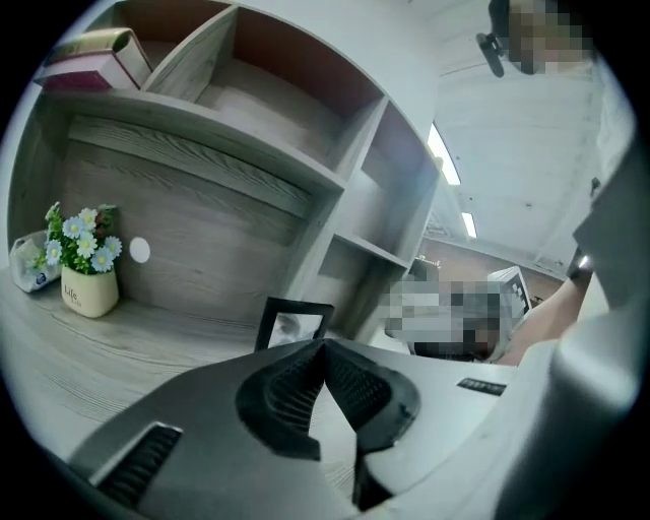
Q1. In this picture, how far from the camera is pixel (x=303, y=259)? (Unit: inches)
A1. 10.2 in

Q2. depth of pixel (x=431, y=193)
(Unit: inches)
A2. 13.8 in

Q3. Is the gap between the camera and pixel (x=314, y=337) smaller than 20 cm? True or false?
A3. false

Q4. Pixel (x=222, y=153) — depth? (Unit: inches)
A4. 8.1 in

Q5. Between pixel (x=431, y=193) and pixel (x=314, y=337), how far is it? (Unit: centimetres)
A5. 45.2 cm

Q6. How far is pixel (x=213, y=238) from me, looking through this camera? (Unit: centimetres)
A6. 25.8 cm

